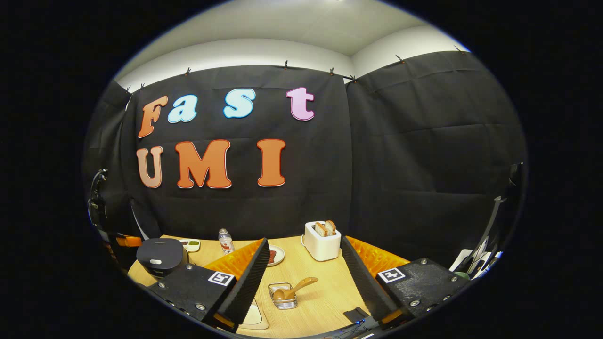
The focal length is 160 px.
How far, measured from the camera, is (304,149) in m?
0.901

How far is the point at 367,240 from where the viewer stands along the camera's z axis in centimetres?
83.1

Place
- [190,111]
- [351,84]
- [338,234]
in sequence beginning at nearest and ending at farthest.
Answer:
[338,234]
[190,111]
[351,84]

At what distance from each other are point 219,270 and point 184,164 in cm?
86.6

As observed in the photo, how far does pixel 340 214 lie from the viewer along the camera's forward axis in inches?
39.52

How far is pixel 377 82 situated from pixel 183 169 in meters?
1.368

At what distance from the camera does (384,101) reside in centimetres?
75.3

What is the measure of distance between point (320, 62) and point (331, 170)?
113.3cm

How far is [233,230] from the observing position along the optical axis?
31.29 inches

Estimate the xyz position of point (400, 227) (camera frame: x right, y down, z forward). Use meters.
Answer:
(0.525, 0.333, 0.645)

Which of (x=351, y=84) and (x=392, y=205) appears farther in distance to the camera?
(x=351, y=84)

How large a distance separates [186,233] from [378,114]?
1.508 m

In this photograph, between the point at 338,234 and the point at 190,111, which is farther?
the point at 190,111

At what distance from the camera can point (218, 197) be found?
0.760 metres

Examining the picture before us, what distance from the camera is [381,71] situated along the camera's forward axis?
2.322ft

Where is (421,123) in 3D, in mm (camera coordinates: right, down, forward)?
(603, -284, 555)

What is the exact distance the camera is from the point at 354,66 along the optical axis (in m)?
1.418
